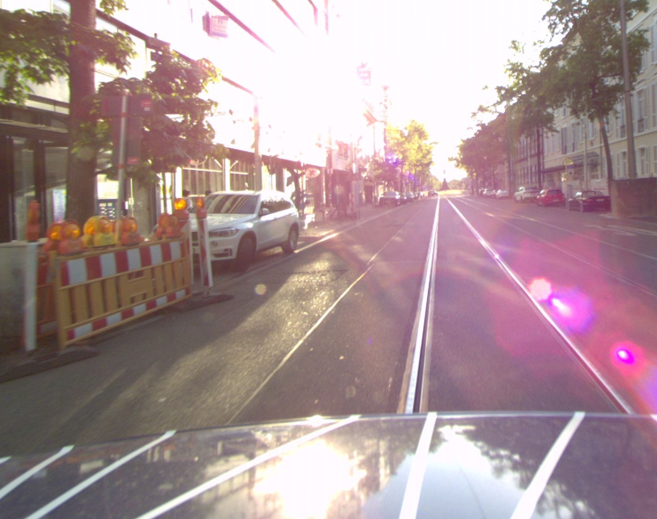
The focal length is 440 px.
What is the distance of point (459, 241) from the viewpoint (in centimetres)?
1305

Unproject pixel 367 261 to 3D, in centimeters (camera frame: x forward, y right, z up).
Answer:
(1084, 108, -2)

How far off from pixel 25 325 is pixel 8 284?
99cm

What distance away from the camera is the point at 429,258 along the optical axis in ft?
33.9

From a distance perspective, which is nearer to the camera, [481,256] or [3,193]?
[481,256]

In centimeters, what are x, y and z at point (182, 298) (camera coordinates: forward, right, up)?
(723, -197, -49)

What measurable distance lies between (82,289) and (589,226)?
16.1 meters

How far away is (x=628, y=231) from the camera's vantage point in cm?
1285

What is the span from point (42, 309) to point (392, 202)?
38.5 meters

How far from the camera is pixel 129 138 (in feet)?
19.8

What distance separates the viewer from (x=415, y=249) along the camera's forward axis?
12.2m

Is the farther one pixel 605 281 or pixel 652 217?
pixel 652 217

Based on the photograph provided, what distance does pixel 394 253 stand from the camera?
1180 cm

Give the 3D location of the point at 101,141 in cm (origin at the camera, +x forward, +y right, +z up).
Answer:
(683, -301, 169)

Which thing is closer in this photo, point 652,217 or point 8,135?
point 8,135

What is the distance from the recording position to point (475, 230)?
627 inches

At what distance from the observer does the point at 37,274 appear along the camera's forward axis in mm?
5426

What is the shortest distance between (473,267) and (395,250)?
12.7 feet

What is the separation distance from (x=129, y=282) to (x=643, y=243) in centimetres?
1146

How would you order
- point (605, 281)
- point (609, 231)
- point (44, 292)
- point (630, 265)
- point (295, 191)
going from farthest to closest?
point (295, 191) → point (609, 231) → point (630, 265) → point (605, 281) → point (44, 292)

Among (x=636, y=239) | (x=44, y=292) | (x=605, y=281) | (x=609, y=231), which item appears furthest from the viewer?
(x=609, y=231)

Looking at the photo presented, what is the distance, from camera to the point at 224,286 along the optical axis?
9.52 m

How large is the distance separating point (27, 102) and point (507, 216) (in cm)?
2002
